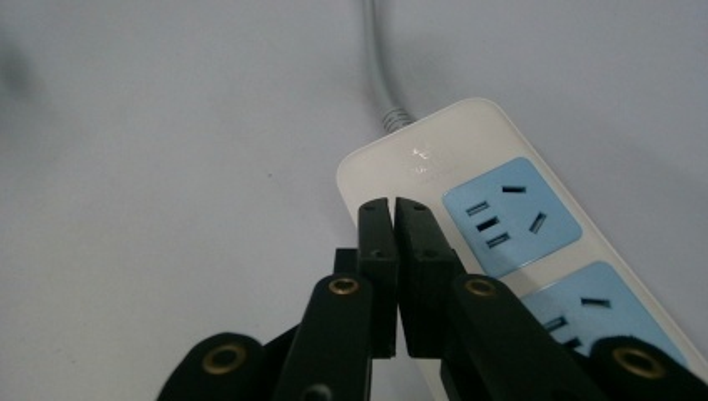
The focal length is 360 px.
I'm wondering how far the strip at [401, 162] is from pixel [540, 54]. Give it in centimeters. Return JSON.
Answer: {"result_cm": 10.0}
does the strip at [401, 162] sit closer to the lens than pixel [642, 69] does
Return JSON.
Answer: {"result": true}
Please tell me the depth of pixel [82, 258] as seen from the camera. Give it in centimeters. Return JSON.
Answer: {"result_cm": 18.5}
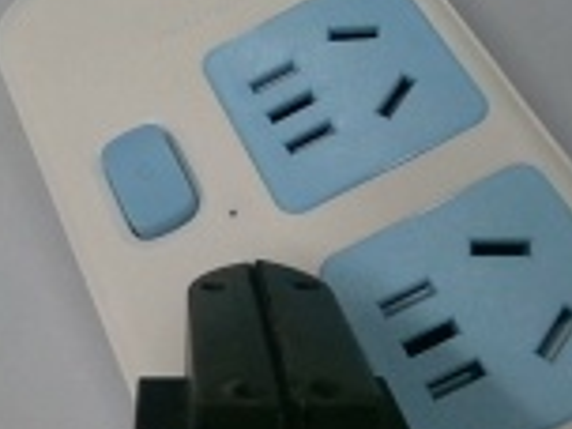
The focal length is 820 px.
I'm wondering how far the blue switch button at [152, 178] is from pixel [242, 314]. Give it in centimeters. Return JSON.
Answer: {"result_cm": 4.4}
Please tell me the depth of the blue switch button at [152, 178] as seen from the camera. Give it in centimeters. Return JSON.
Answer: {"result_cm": 12.5}
